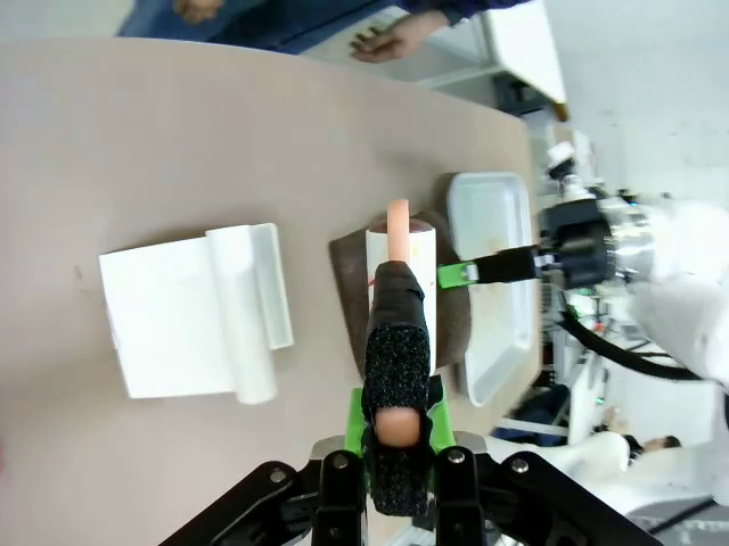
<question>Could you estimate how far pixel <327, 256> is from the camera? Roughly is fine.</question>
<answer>The depth is 40 cm.</answer>
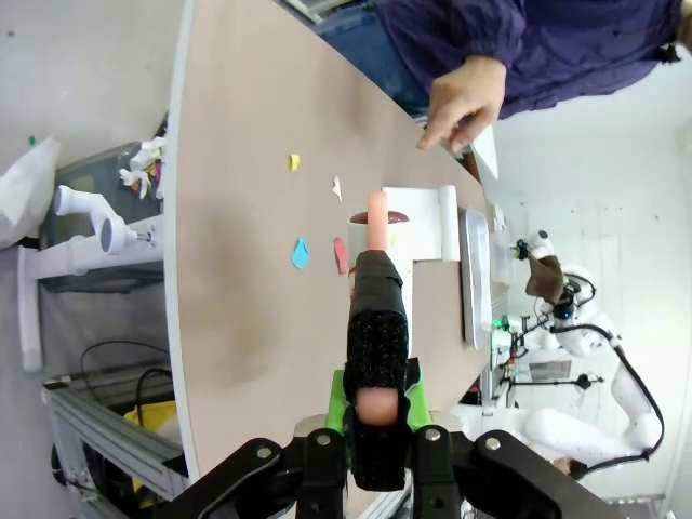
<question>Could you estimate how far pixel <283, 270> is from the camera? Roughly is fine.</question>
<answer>The depth is 35 cm.</answer>
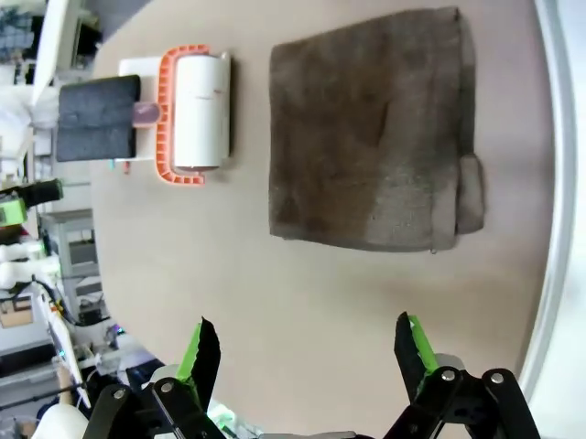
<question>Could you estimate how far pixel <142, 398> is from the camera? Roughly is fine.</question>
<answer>The depth is 9 cm.</answer>
